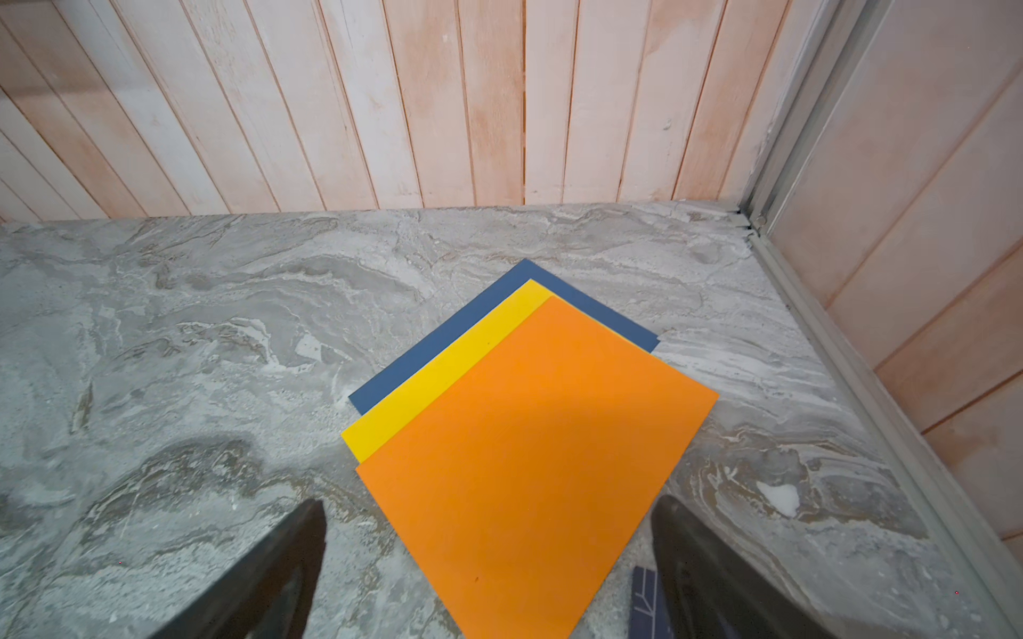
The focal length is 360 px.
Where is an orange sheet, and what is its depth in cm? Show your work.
Pixel: (517, 482)
Endpoints: (438, 592), (605, 327)
Size in pixels = sqrt((605 - 438)^2 + (592 - 327)^2) = 313 px
True size: about 21.3 cm
Distance from the camera = focal length * true size / size in pixels = 360 * 21.3 / 313 = 24.5 cm
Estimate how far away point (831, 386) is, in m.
0.258
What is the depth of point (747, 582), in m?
0.065
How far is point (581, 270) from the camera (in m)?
0.367
